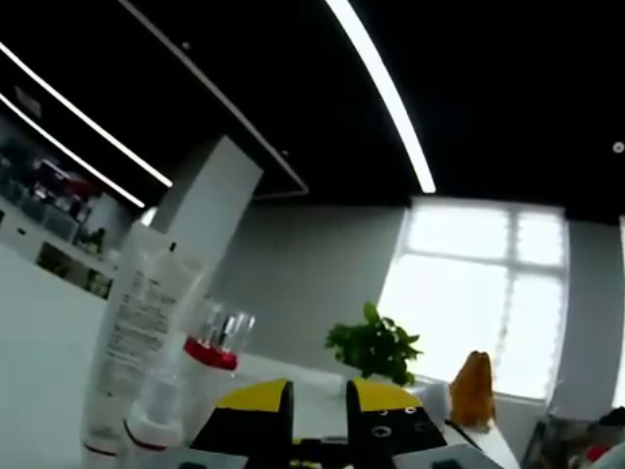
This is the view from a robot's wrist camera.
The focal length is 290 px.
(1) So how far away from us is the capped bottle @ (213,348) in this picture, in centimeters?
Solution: Roughly 19.0 centimeters.
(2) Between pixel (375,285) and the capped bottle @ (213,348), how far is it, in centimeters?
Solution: Estimated: 262.0 centimeters.
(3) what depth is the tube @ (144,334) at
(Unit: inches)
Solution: It's roughly 5.6 inches from the lens.
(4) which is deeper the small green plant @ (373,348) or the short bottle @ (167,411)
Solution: The small green plant is further.
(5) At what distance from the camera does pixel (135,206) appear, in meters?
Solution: Close to 4.338 meters.
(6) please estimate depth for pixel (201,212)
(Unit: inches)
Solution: 111.4 inches, roughly.
